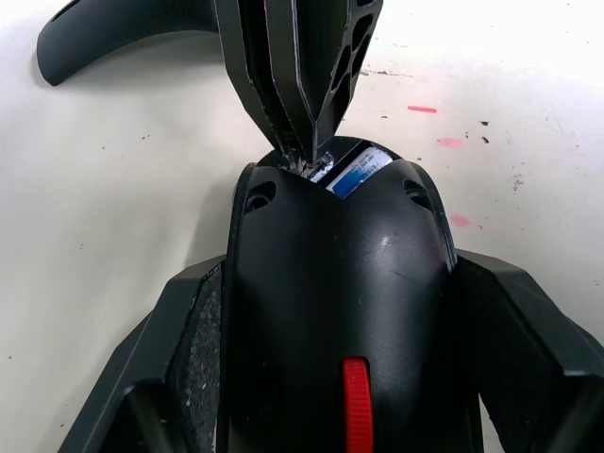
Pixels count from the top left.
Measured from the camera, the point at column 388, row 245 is 3.4 in away.
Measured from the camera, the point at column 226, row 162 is 5.4 in away.
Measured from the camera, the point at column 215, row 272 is 3.2 in away.
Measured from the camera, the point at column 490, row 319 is 2.8 in away.
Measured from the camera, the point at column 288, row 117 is 3.4 in away.
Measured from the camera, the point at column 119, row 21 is 6.0 in away.
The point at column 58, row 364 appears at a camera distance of 3.9 in.
